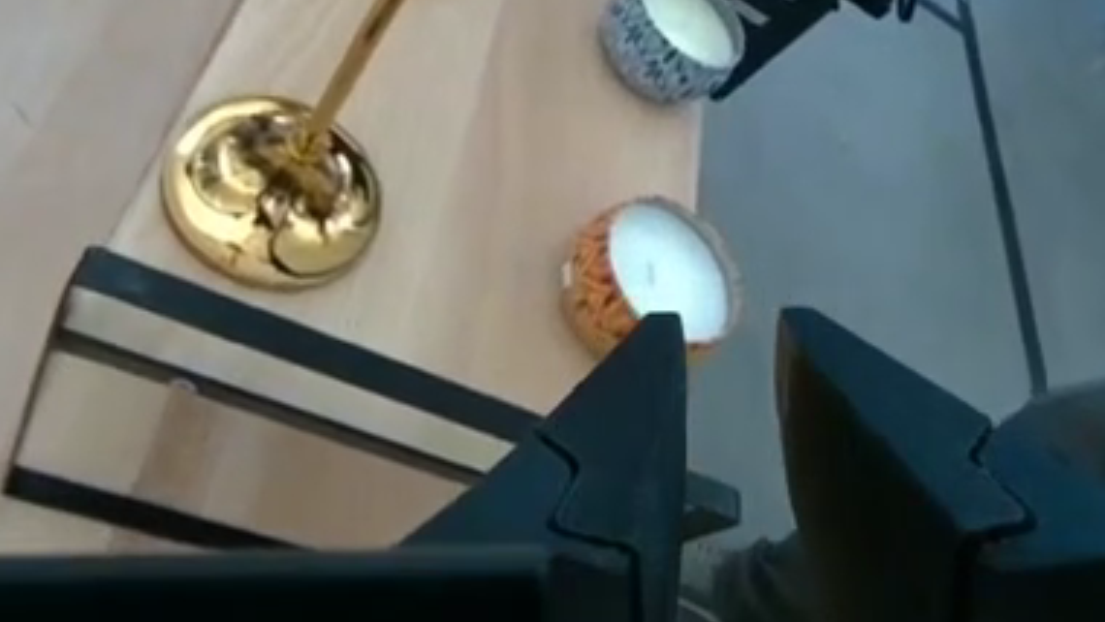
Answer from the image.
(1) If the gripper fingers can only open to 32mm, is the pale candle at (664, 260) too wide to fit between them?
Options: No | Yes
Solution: Yes
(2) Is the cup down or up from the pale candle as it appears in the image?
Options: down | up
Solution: up
